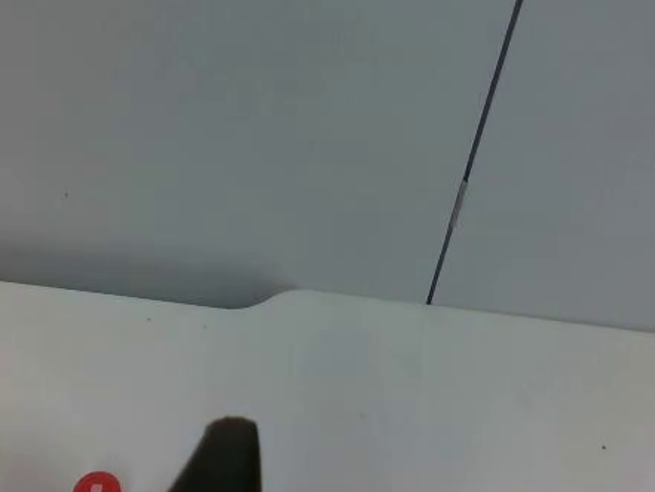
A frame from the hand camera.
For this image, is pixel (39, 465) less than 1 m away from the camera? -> yes
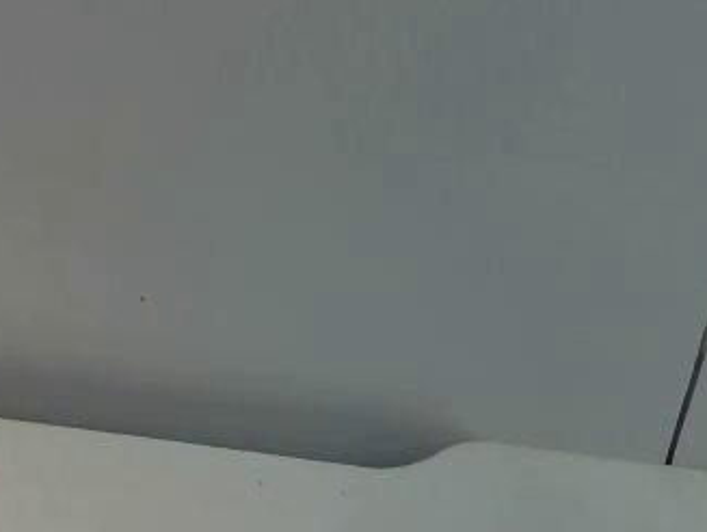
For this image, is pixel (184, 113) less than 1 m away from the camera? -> yes
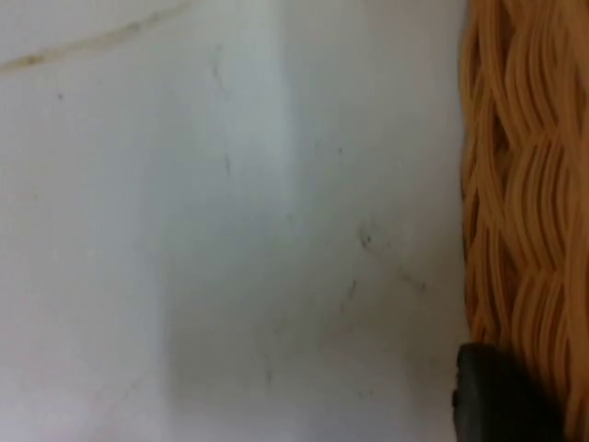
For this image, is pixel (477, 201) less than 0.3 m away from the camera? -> yes
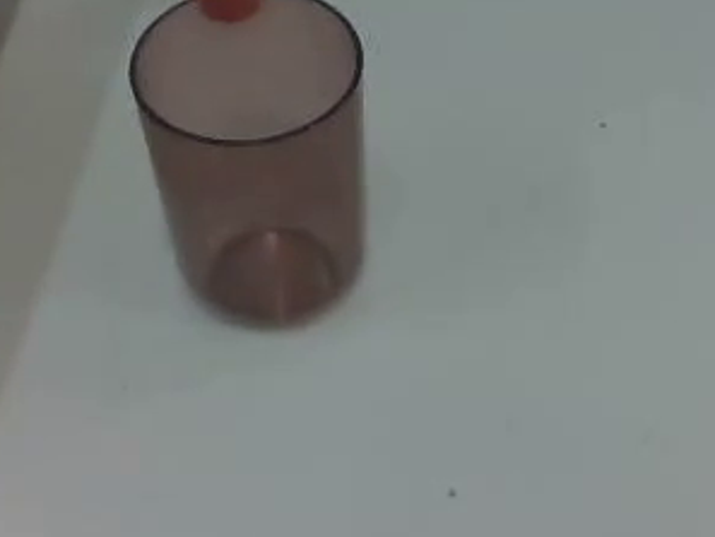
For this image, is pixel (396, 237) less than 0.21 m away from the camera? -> no
